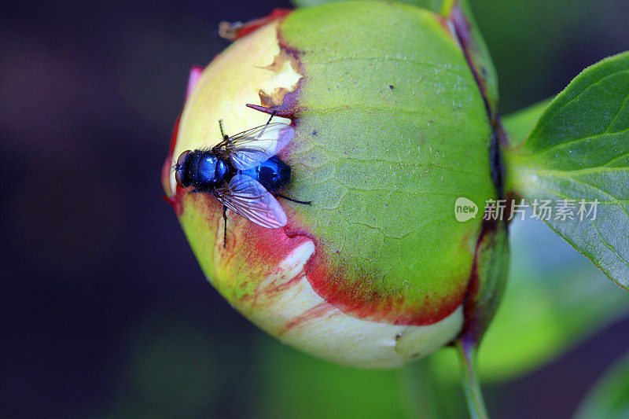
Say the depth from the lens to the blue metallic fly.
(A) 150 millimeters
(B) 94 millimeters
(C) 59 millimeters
B
